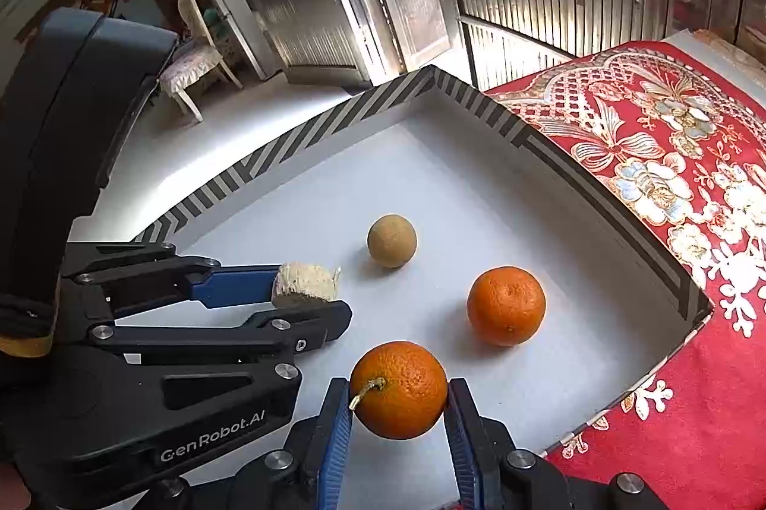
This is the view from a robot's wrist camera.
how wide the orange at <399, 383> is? 30 millimetres.
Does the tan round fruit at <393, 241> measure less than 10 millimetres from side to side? No.
